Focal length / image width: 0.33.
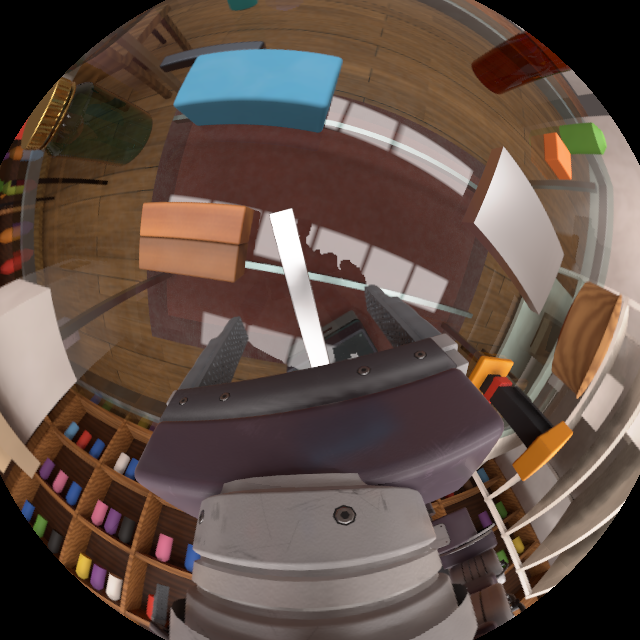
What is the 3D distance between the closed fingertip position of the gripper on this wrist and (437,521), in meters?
0.47

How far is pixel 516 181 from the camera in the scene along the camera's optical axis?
0.436 ft

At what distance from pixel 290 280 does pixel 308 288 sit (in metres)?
0.02

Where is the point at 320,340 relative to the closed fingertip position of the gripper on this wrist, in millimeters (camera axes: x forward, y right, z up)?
(23, 15, -26)

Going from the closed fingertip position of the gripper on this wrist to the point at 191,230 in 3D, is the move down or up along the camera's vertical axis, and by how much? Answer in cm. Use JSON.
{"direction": "up", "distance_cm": 6.3}

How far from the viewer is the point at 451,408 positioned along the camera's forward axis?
0.145 ft

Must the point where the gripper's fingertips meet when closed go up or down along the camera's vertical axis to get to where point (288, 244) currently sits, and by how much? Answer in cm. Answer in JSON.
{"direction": "up", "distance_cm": 5.7}

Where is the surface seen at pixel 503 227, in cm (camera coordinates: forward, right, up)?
(15.7, 20.0, 10.1)

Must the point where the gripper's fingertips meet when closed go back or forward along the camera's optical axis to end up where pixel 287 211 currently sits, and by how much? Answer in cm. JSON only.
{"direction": "back", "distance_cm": 2.7}

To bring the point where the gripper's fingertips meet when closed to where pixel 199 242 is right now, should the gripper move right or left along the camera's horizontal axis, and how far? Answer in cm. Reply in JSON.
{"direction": "left", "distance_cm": 7.9}

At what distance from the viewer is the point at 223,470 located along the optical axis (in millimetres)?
41

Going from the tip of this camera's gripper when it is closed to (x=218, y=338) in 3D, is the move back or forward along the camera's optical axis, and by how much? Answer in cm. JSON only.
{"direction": "back", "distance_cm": 4.1}

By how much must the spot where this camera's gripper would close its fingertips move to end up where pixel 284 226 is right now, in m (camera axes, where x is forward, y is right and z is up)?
(-0.023, -0.015, 0.071)

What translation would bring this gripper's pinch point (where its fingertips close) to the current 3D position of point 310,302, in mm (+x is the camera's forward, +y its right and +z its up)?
(6, 6, 10)

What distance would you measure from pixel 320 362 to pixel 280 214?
14.7 cm

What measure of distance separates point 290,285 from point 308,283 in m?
0.02

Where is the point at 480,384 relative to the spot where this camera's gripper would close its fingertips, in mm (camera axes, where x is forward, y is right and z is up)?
(73, 265, -106)

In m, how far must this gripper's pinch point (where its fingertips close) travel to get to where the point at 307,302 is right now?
0.01

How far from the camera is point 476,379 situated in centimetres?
25.1

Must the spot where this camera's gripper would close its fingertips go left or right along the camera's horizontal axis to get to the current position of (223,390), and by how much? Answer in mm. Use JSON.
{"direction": "left", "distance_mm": 23}
